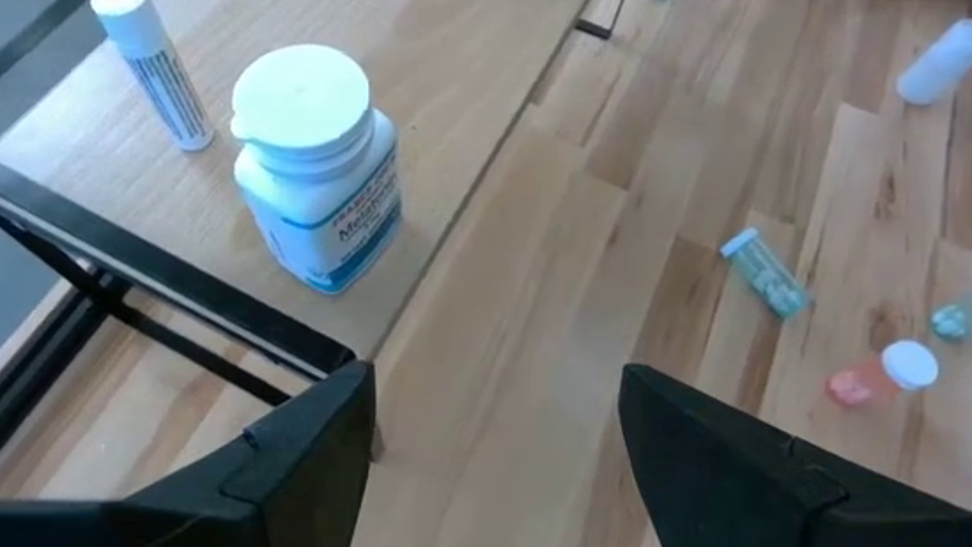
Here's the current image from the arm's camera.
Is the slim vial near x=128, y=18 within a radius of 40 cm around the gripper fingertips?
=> yes
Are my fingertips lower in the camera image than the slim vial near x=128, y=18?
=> yes
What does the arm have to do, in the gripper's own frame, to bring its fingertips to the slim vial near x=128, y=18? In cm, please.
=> 12.1 cm left; 7.7 cm up; 11.4 cm forward
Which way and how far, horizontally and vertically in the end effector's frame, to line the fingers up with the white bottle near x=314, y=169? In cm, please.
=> 5.1 cm left; 3.2 cm up
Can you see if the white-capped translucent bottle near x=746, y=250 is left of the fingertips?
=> no
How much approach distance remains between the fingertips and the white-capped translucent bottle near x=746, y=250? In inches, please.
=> 11.3 in
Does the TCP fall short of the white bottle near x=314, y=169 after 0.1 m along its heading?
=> no
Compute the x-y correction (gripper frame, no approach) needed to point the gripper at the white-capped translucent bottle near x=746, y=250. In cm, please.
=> 18.9 cm right; 5.3 cm down
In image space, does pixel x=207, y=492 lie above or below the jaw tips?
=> below
